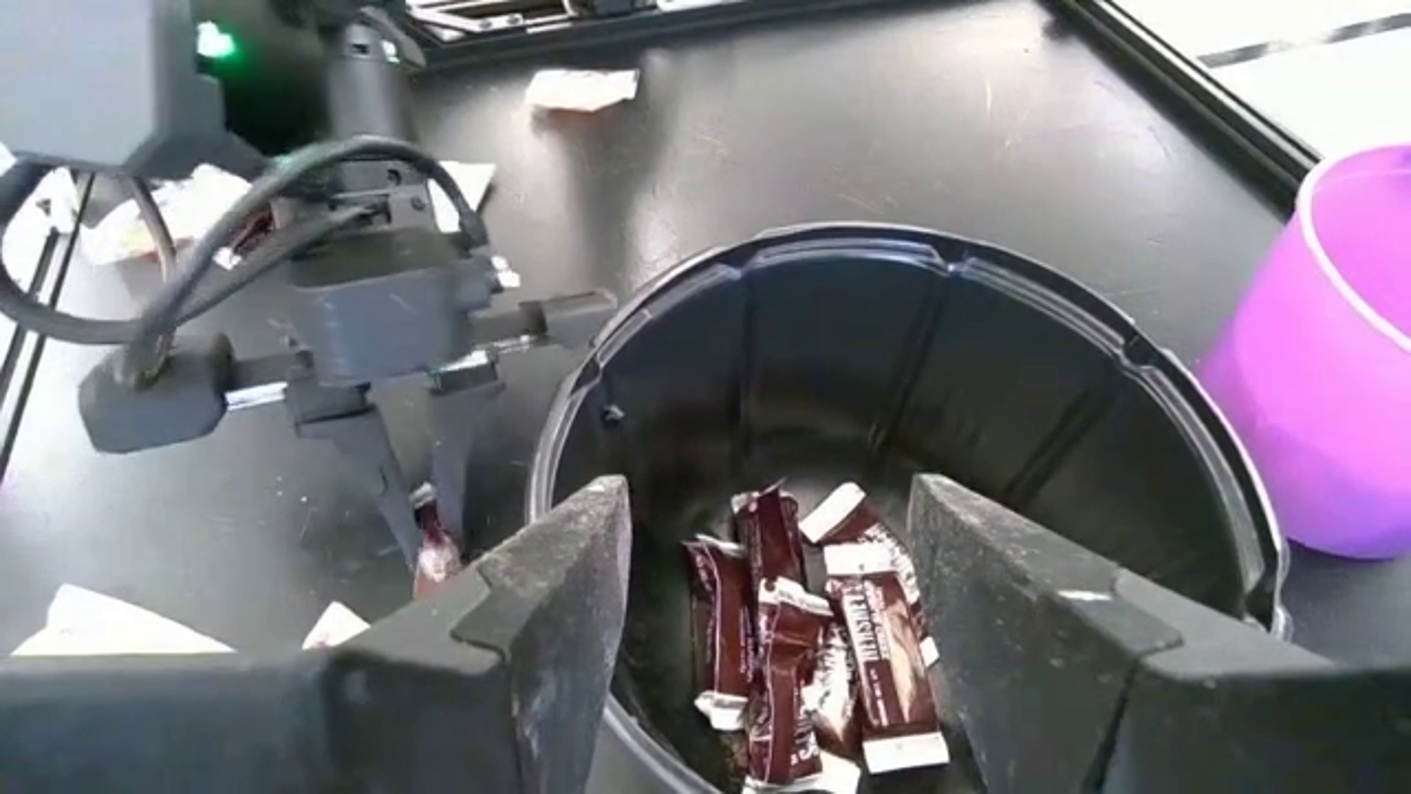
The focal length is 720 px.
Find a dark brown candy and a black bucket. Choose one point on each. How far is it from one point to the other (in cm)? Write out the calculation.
Dark brown candy: at (717, 559), depth ≈ 28.4 cm
Black bucket: at (869, 353), depth ≈ 26.0 cm
Offset in the image plane ≈ 9.7 cm
Depth offset = 28.4 - 26.0 = 2.4 cm
Distance = √(offset in the image plane² + depth offset²) = √(9.7² + 2.4²) = 10.0 cm
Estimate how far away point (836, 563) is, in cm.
28.2
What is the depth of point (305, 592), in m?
0.29
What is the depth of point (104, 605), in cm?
28.3
